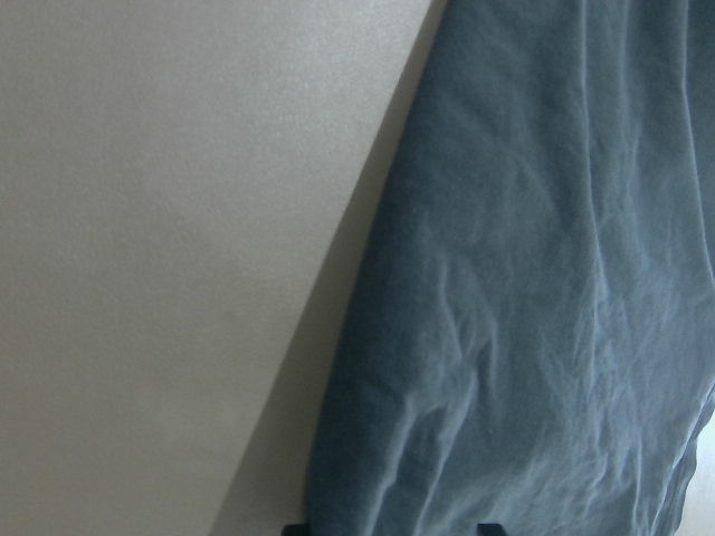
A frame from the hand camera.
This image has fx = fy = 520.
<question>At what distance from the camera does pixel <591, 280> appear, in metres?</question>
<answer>0.222 metres</answer>
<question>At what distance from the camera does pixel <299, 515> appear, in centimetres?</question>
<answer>15.5 centimetres</answer>
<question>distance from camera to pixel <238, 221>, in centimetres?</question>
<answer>13.4 centimetres</answer>
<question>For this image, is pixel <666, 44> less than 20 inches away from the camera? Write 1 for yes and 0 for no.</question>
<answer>1</answer>
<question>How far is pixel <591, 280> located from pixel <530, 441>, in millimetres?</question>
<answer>73 millimetres</answer>
